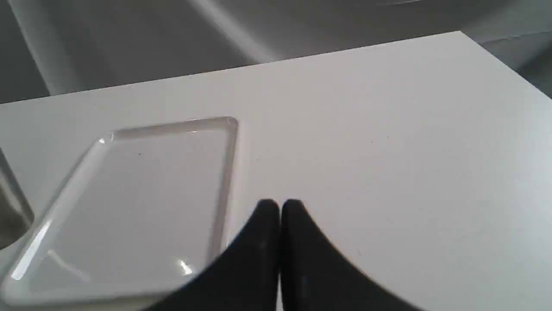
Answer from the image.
Lateral offset, tool tip to the steel cup at (x=10, y=216)?
Options: right by 259mm | left by 259mm
=> left by 259mm
How far is the fingertip position from the tray at (x=138, y=199)?
Options: 567mm | 981mm | 327mm
=> 327mm
how much further does the gripper need to advance to be level with the steel cup at (x=10, y=216)
Options: 452mm | 216mm
=> 216mm
